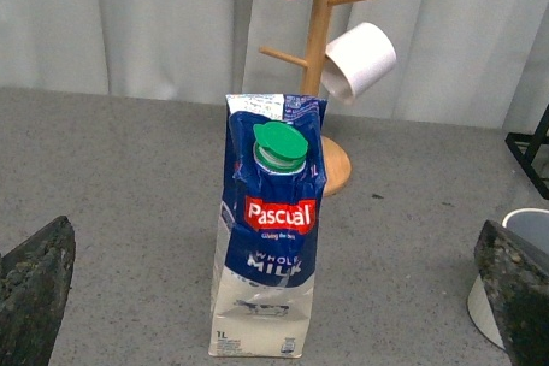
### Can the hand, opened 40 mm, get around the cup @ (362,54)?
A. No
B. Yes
A. No

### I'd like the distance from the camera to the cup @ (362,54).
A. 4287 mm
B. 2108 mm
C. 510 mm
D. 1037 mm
C. 510 mm

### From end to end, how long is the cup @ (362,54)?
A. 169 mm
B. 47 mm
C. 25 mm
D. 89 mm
D. 89 mm

